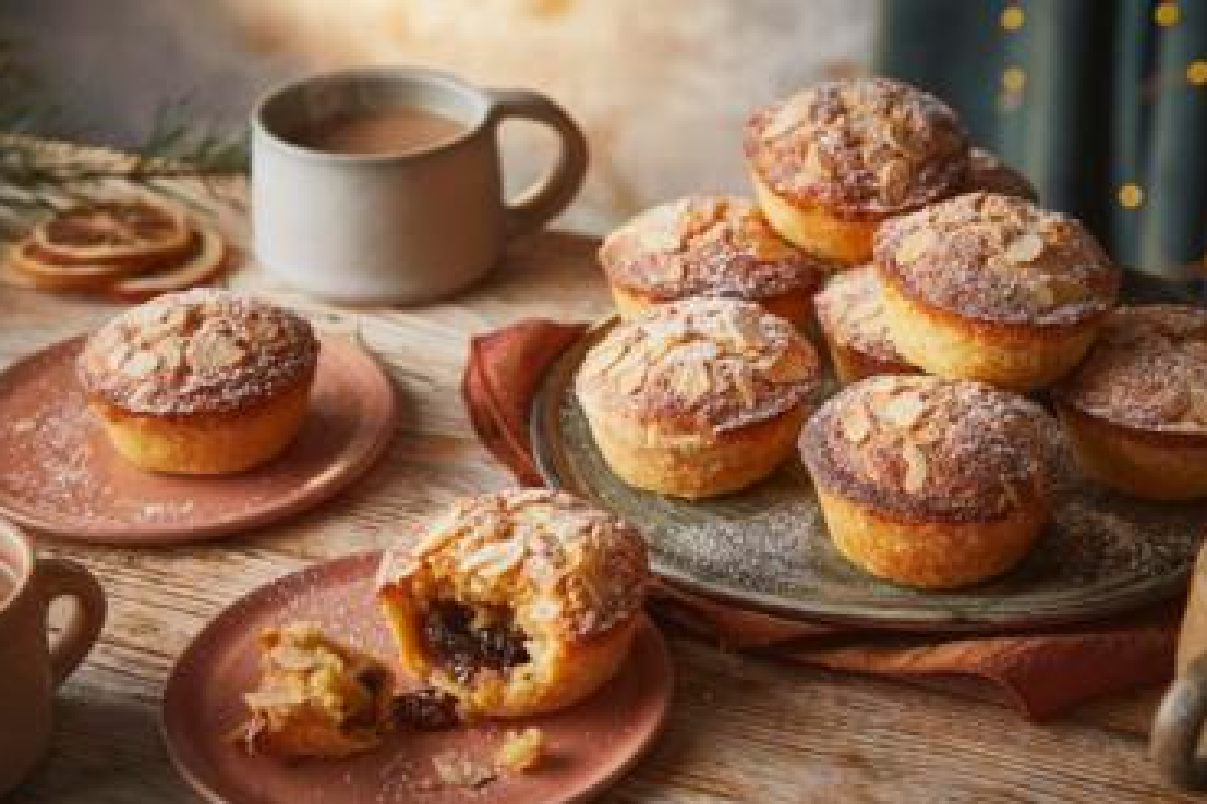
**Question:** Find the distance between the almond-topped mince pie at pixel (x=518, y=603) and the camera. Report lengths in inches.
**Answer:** 32.2 in

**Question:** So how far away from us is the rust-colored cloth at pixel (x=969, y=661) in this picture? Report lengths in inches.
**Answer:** 32.8 in

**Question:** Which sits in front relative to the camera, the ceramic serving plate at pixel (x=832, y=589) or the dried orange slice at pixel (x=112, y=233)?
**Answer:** the ceramic serving plate

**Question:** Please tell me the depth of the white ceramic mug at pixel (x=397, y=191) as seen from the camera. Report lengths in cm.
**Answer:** 101.5 cm

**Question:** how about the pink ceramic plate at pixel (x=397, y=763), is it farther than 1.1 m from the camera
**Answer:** no

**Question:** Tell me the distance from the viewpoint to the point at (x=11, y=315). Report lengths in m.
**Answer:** 1.039 m

